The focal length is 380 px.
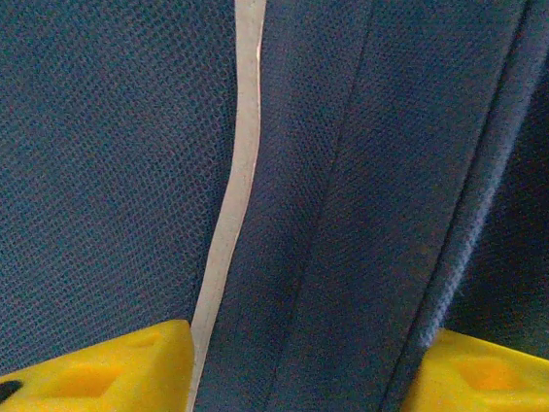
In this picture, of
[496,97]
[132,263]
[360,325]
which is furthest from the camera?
[132,263]

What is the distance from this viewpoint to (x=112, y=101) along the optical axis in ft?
0.355

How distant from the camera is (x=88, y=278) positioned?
12.5cm

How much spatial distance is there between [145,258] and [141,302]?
0.61 inches

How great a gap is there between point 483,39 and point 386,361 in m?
0.072

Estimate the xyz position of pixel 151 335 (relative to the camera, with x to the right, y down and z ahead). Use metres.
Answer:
(-0.026, 0.028, 0.082)

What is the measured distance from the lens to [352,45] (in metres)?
0.092

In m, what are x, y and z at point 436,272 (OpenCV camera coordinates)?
(0.034, 0.014, 0.079)

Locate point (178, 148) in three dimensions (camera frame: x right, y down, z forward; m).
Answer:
(-0.027, -0.016, 0.107)

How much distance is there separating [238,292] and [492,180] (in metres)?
0.076

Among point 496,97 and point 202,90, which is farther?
point 202,90

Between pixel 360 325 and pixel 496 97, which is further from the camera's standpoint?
pixel 360 325

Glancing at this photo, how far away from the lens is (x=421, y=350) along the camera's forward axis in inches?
2.86

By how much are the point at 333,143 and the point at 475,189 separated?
0.037m

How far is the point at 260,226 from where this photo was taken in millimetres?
111

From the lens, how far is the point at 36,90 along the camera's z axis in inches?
4.51

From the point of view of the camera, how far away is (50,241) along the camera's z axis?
12.4cm

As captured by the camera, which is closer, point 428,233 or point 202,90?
point 428,233

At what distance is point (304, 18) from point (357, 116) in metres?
0.028

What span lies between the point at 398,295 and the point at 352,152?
0.037m

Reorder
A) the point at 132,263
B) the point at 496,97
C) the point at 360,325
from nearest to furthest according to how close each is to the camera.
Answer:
the point at 496,97
the point at 360,325
the point at 132,263

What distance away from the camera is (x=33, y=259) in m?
0.126

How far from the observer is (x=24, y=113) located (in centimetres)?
11.7
